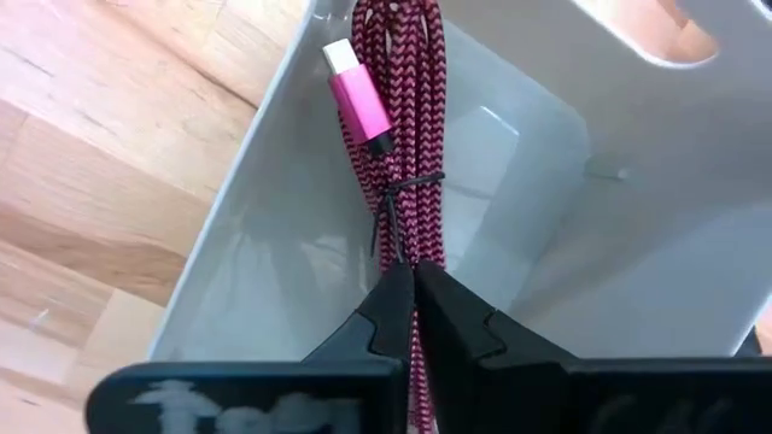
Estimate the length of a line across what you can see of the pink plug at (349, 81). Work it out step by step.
Physical size ≈ 3.2 cm
Edge pixels: (332, 42), (381, 153)
Size in pixels = sqrt((381 - 332)^2 + (153 - 42)^2) = 121 px
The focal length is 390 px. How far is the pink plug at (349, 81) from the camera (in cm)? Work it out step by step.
Depth = focal length * physical size / size in pixels = 390 * 3.2 / 121 = 10.3 cm
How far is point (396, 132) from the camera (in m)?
0.11
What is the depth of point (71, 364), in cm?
15.3
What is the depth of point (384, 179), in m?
0.11
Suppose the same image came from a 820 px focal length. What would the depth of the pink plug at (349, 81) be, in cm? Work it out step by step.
Depth = focal length * physical size / size in pixels = 820 * 3.2 / 121 = 21.7 cm
